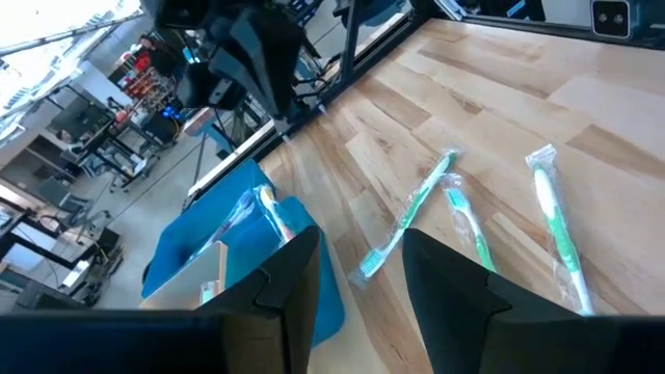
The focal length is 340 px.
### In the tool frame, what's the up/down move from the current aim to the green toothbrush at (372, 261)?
down: 0.153 m

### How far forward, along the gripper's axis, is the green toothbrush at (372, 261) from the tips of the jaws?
approx. 0.238 m

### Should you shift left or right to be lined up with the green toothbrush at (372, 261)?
right

